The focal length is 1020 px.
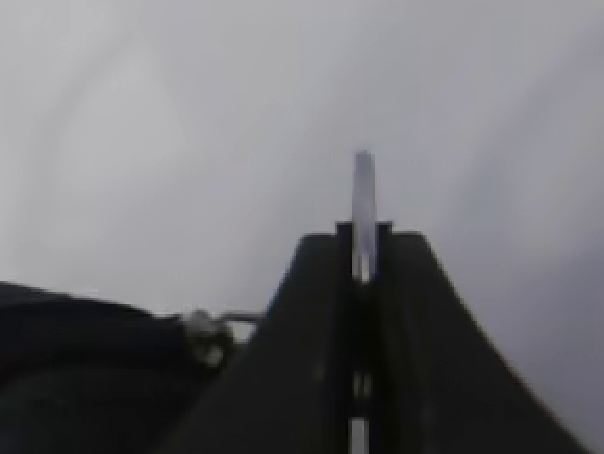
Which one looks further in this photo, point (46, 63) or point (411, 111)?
point (46, 63)

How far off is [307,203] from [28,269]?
10.6 centimetres

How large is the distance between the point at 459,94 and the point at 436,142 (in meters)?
0.01

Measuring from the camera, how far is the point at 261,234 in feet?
0.97

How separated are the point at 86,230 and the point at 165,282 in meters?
0.04

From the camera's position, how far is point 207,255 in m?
0.30

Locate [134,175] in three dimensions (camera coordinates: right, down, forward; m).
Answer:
(-0.054, -0.017, 0.338)

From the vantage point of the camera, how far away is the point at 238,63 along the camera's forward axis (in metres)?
0.34

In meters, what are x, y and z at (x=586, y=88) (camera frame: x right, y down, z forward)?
(0.072, -0.035, 0.254)

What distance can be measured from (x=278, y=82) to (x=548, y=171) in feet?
0.34

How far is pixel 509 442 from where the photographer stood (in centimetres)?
7.8

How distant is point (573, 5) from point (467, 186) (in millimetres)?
58

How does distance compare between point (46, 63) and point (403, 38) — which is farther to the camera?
point (46, 63)

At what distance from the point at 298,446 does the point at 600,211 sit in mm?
175

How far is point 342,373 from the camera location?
0.09 meters

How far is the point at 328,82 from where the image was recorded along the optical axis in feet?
1.01

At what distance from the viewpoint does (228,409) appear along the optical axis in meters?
0.08

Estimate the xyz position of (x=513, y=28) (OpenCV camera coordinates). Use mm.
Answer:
(59, -55, 277)

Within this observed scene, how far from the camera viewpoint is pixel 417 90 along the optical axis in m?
0.29

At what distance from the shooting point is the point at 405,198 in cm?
27.2
